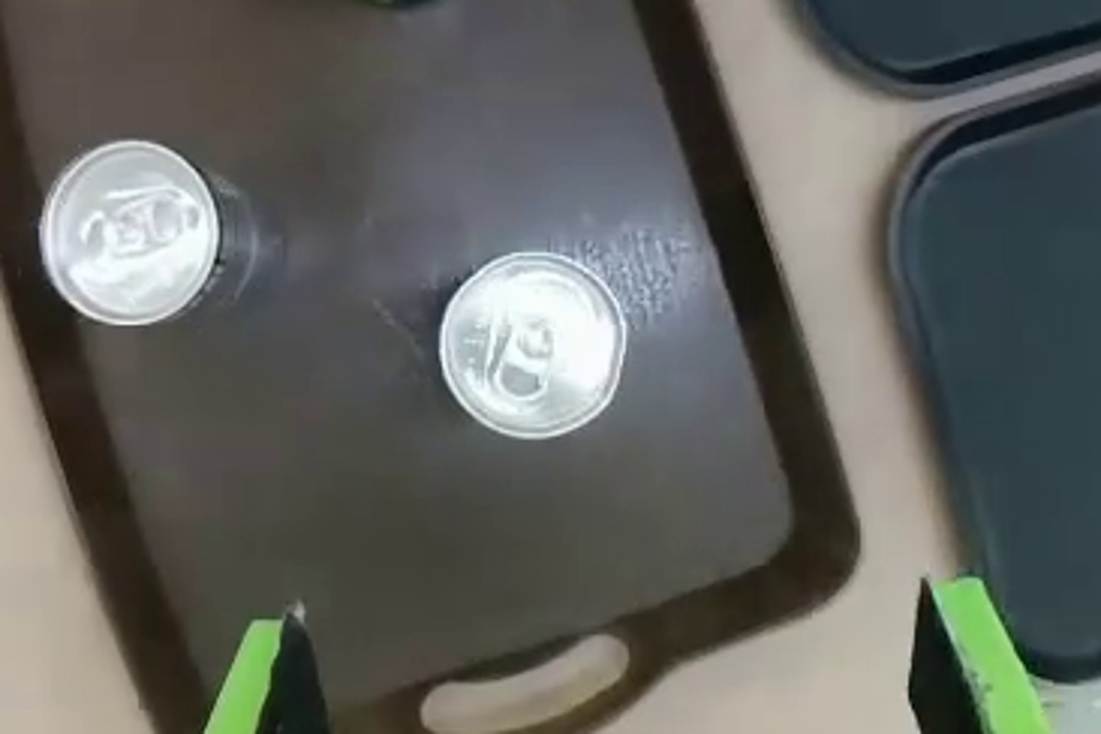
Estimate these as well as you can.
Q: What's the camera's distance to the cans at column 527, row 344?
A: 0.30 metres
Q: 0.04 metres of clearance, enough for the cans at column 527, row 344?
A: no
